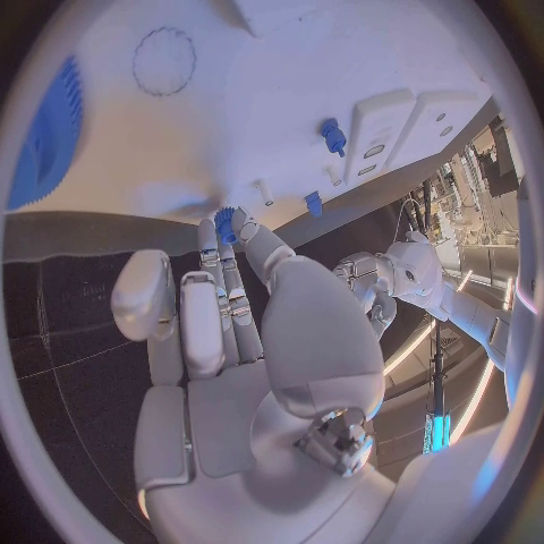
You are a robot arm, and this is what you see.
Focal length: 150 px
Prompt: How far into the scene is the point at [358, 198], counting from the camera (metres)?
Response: 0.288 m or so.

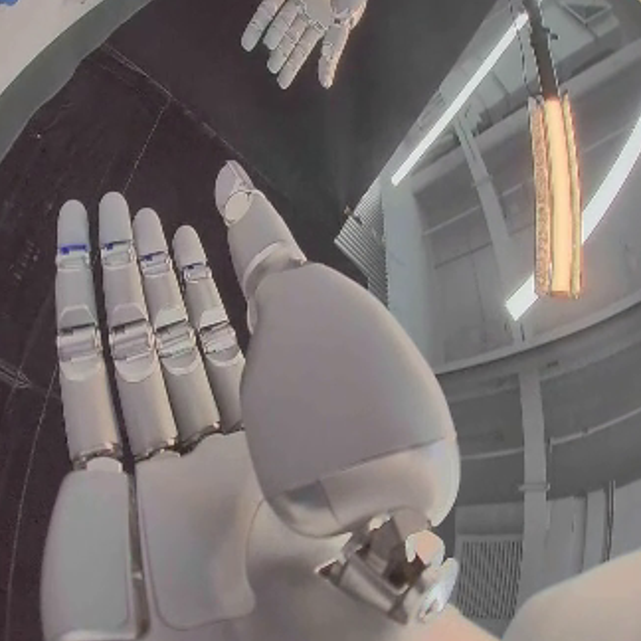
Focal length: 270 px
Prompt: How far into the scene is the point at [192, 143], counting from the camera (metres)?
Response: 0.676 m or so.

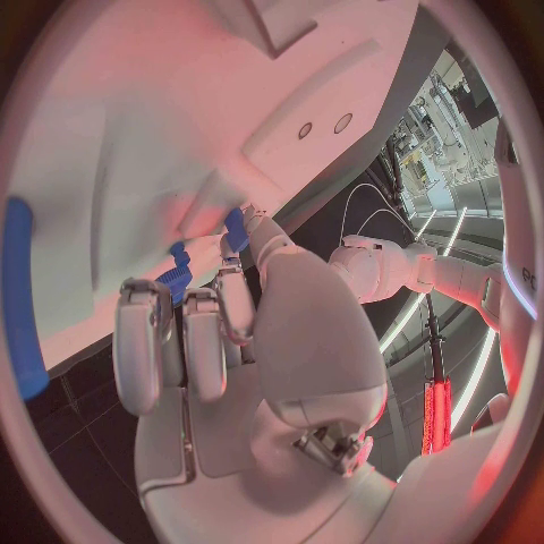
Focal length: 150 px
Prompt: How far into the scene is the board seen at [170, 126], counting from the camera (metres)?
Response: 0.043 m or so.

